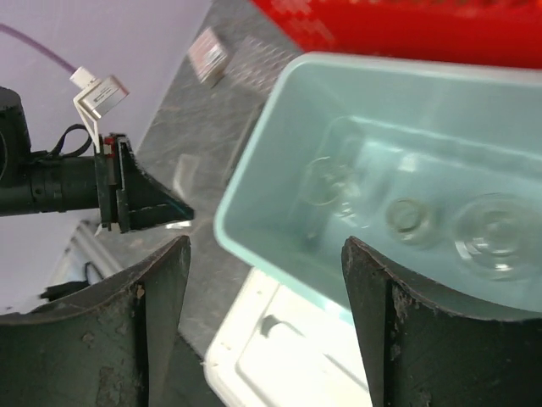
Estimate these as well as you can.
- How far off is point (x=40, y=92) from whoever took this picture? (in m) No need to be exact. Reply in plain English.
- I'd estimate 0.62 meters.
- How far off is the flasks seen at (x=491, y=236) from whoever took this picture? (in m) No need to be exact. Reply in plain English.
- I'd estimate 0.28 meters.
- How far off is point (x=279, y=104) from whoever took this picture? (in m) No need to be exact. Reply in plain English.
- I'd estimate 0.34 meters.
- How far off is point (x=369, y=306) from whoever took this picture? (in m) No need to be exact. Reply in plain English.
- I'd estimate 0.11 meters.
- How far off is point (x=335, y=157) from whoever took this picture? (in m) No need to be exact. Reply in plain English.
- I'd estimate 0.43 meters.
